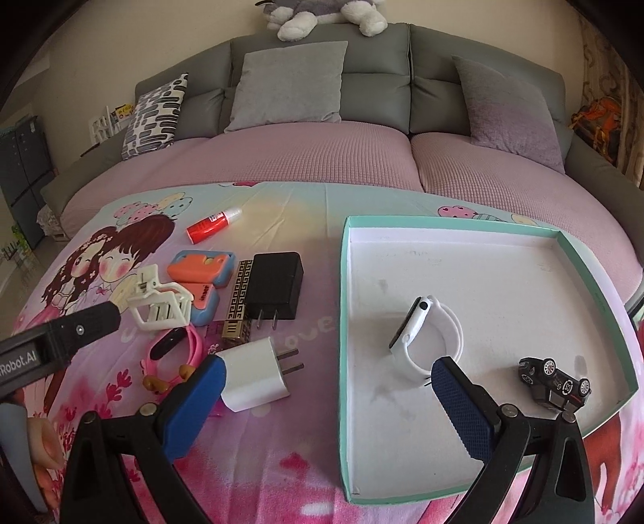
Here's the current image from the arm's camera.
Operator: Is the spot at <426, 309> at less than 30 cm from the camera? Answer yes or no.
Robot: yes
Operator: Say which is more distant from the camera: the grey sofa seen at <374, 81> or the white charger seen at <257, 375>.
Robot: That's the grey sofa.
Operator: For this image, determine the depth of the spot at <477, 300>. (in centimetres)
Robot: Close to 19.1 cm.
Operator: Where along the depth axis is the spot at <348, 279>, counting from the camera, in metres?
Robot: About 0.217 m.
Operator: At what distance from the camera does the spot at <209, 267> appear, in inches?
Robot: It's 8.5 in away.
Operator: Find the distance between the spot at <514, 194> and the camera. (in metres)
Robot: 0.353 m from the camera.
